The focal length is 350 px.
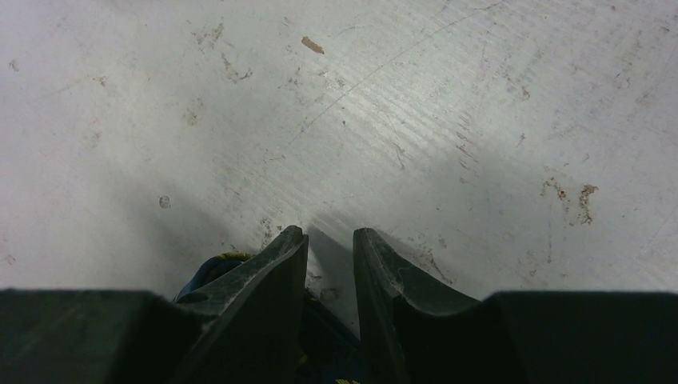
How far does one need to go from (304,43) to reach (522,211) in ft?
0.383

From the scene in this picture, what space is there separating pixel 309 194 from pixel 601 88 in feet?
0.397

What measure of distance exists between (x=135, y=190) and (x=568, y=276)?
0.208 meters

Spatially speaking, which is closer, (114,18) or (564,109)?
(564,109)

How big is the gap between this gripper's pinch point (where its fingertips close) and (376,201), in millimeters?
25

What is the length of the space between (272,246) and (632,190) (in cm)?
13.0

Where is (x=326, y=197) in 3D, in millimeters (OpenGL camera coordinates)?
(-4, -3, -157)

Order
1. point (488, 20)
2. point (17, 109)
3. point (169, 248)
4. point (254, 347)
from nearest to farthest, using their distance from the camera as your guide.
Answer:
point (254, 347) < point (488, 20) < point (169, 248) < point (17, 109)

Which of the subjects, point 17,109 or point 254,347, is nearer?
point 254,347

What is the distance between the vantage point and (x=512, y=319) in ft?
0.104

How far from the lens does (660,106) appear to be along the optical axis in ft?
0.395

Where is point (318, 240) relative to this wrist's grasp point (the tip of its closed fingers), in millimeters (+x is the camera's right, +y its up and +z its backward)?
(-5, -4, -9)

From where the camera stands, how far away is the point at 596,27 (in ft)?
0.409

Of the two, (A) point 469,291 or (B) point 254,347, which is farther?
(A) point 469,291

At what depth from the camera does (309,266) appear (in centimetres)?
16.0

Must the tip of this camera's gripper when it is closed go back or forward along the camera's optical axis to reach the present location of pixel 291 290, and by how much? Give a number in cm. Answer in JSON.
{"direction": "back", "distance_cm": 3.5}

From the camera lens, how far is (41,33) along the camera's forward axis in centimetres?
20.2

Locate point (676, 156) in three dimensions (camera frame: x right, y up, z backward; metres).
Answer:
(0.119, 0.012, -0.120)

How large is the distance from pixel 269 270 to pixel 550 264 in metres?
0.108

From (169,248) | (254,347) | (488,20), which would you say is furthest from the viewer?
(169,248)

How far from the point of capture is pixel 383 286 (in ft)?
0.273

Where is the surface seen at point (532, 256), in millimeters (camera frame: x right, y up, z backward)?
(76, -25, -134)

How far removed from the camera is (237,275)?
0.089 meters

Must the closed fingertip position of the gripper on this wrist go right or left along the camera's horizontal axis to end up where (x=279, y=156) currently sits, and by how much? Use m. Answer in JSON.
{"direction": "left", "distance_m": 0.024}

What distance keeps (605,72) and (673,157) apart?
0.037 metres

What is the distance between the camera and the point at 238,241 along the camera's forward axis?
0.170 m

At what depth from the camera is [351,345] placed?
0.151 meters
